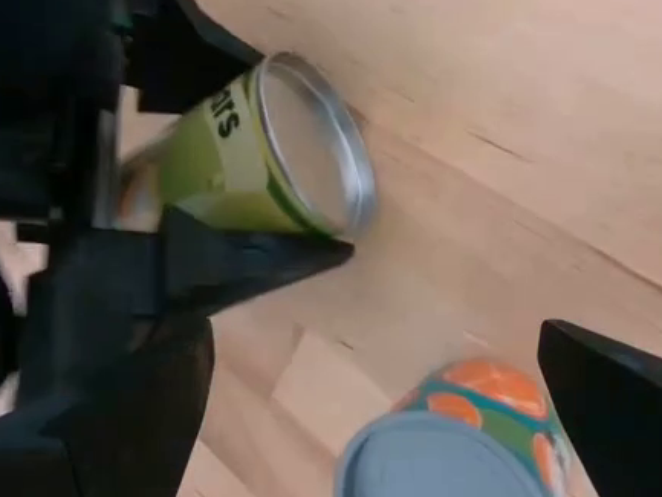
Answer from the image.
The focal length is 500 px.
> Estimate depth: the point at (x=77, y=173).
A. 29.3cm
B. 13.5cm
B. 13.5cm
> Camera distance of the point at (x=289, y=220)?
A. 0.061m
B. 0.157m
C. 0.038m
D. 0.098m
B. 0.157m
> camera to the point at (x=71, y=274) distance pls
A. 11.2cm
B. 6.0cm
A. 11.2cm
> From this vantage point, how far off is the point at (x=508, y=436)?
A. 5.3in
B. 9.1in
A. 5.3in
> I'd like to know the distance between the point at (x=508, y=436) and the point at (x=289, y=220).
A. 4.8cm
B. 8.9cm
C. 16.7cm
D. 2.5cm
B. 8.9cm
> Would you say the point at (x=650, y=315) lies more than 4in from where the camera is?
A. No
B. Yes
B. Yes
